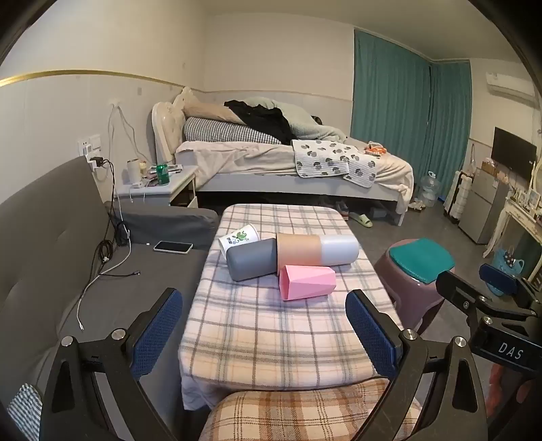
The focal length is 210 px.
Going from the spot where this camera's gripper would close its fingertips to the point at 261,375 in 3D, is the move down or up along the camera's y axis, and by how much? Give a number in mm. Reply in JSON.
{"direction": "down", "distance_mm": 168}

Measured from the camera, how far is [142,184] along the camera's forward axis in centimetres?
102.4

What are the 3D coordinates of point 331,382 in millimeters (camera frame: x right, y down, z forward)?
(100, 219, 236)

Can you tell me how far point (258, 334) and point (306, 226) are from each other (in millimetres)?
386

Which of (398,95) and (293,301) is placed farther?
(398,95)

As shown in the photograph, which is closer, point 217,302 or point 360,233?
point 217,302

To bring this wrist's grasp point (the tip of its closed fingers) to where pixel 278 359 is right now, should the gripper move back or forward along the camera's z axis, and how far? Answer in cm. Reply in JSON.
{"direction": "forward", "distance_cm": 14.1}

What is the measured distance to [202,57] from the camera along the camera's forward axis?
1.97 metres

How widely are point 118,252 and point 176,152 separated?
0.94 meters

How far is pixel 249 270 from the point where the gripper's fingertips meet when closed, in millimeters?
274

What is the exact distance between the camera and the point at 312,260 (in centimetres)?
39.5

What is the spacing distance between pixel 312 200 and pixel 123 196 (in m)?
1.52

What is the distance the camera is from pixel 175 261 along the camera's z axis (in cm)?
75.1

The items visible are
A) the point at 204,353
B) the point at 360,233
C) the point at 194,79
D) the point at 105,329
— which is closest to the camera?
the point at 204,353

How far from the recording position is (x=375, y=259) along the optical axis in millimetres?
1290

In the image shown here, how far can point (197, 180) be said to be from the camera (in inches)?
57.34

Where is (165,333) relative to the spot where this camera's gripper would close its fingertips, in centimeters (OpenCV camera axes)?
(-4.8, 1.5, -4.5)

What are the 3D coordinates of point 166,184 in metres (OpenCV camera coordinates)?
(-0.517, -0.257, 1.008)

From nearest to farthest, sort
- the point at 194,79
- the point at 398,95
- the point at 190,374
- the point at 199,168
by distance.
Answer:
the point at 190,374
the point at 199,168
the point at 194,79
the point at 398,95

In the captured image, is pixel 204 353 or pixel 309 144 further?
pixel 309 144

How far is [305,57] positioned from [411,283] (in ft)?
9.90

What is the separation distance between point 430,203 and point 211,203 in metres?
2.77

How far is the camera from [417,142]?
258.4 cm

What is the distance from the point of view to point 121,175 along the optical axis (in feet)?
3.31

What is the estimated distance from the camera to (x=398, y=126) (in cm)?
251.2

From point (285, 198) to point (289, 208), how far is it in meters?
1.17

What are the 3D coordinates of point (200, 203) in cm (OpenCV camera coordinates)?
(-55.5, -25.6, 177.7)
